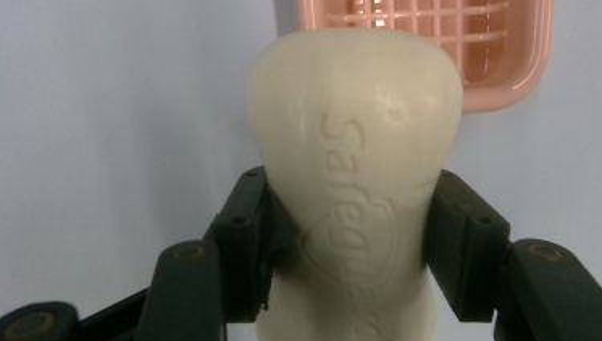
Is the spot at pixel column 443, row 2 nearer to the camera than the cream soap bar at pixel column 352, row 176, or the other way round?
The cream soap bar at pixel column 352, row 176.
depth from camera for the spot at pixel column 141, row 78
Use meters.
0.15 m.
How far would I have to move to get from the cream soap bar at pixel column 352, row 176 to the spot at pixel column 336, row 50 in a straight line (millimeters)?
27 mm.
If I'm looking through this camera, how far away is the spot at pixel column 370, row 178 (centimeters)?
8 cm.
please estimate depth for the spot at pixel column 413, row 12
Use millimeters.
142 mm.
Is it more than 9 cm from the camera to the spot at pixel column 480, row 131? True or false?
True.
